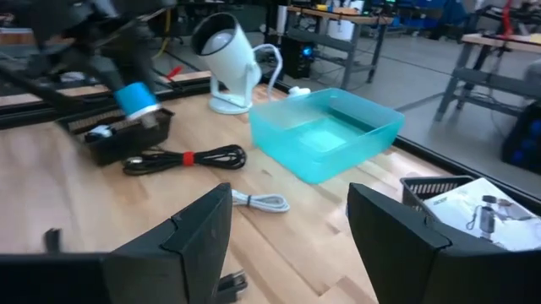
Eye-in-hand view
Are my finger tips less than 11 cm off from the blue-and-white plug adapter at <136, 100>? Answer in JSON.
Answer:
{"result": false}
